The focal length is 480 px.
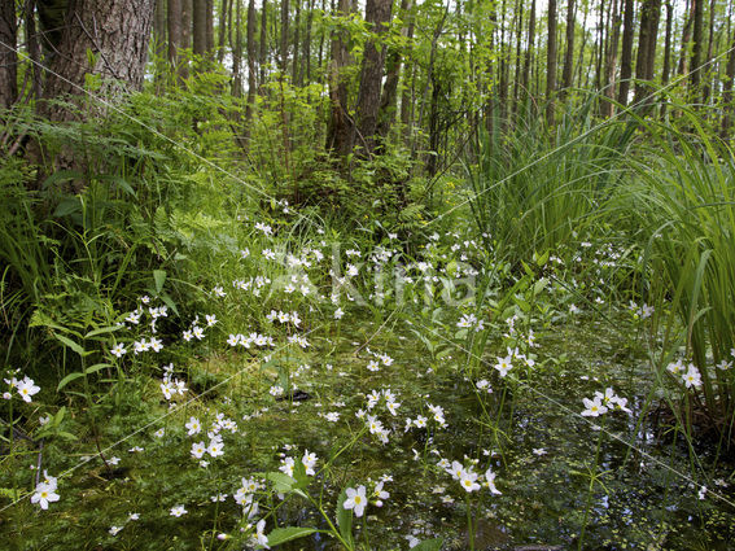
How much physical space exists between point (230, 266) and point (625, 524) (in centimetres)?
198

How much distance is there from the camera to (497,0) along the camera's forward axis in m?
5.29

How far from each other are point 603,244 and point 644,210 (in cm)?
93

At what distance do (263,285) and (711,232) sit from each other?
1.89 m

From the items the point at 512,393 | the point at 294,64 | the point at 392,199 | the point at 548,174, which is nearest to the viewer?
the point at 512,393

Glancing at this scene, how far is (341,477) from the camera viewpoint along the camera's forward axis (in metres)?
1.32

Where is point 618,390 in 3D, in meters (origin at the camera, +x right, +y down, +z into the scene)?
(0.99, 0.45, 1.86)

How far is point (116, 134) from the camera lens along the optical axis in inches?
73.3

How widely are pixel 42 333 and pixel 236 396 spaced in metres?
0.73

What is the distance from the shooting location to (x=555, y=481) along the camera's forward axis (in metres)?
1.32

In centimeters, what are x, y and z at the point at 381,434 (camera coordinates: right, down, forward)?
(4, 46, 136)

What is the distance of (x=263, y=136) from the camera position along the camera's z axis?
168 inches

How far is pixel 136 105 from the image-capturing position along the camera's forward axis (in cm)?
193

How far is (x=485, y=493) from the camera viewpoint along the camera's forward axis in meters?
1.29

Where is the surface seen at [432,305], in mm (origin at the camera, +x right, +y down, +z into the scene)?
(298, 137, 2183)

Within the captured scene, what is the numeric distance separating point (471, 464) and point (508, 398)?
874 mm

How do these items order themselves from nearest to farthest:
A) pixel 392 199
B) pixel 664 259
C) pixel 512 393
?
pixel 664 259 → pixel 512 393 → pixel 392 199

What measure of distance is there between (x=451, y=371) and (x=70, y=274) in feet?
5.19

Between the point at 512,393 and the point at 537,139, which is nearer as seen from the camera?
the point at 512,393

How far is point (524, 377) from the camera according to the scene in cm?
207

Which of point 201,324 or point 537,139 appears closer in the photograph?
point 201,324

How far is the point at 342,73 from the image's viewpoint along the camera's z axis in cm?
501

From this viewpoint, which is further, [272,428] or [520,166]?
[520,166]
